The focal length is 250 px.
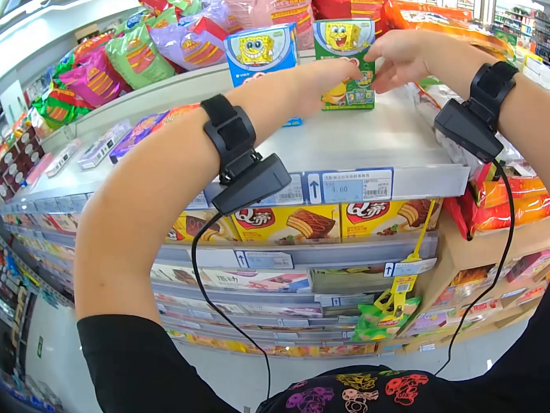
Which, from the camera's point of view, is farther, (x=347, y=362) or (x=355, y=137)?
(x=347, y=362)

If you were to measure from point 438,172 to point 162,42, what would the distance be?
67.9 centimetres

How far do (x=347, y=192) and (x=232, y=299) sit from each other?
1.709 feet

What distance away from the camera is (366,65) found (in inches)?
12.45

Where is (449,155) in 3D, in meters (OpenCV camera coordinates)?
(0.223, -0.065, 0.258)

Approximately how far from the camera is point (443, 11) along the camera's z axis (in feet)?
1.782

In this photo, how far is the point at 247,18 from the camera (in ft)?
1.374

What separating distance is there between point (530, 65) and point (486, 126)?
13.465 ft

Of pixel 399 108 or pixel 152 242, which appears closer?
pixel 152 242

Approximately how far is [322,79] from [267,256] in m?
0.278

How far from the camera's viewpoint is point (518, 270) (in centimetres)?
38.0

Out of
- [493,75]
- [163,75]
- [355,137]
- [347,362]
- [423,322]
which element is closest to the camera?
[493,75]

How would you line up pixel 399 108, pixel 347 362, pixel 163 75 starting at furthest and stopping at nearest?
pixel 347 362 → pixel 163 75 → pixel 399 108

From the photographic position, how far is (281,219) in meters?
0.363

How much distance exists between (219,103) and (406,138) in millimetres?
255

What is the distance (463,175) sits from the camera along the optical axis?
22.6cm

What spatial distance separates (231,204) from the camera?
0.680 ft

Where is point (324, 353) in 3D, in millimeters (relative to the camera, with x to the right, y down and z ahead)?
(208, 738, 1068)

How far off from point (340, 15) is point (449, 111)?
393mm

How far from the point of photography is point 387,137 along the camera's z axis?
1.015 feet

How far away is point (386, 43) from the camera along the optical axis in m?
0.218

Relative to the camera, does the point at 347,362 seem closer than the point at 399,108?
No

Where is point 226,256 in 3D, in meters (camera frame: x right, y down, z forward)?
(-0.085, 0.085, 0.416)
